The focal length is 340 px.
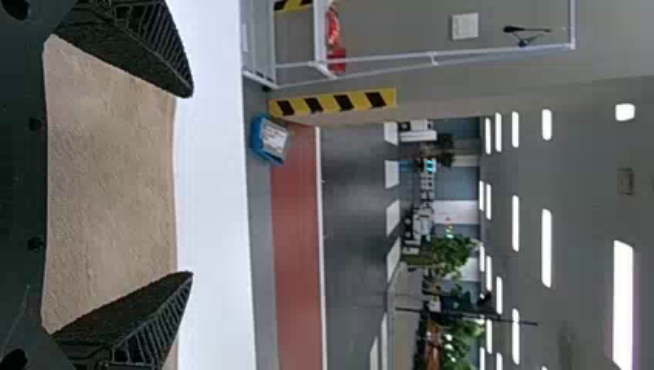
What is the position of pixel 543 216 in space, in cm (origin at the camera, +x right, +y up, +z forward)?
(356.9, -54.6, 546.6)

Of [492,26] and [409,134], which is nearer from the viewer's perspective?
[492,26]

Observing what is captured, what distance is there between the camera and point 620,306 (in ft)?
10.41

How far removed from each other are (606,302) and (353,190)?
9.704ft

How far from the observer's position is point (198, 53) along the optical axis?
33.0 centimetres

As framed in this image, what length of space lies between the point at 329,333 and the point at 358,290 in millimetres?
1146

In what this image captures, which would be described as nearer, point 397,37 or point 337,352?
point 397,37

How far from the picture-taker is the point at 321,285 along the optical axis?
3100 millimetres

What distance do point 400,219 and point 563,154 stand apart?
4.05m

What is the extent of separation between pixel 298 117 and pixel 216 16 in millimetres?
1928

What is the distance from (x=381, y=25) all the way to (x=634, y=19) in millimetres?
1135

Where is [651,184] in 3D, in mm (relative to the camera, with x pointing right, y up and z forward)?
(2686, -6, 2742)

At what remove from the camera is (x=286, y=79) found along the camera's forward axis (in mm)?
2011

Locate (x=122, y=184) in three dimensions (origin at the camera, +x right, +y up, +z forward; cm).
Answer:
(-15.1, 0.0, 24.6)

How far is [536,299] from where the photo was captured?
5924 millimetres

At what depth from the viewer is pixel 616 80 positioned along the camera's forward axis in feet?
5.04

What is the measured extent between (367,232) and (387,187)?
1.95 meters

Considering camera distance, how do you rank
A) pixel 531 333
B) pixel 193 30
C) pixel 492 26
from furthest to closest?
1. pixel 531 333
2. pixel 492 26
3. pixel 193 30

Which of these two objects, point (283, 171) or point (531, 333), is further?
point (531, 333)

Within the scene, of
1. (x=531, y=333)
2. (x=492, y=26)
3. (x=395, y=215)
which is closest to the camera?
(x=492, y=26)

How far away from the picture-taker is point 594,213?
3760 millimetres

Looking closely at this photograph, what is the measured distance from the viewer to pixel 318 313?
3.02 metres

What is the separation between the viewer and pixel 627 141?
308.8cm
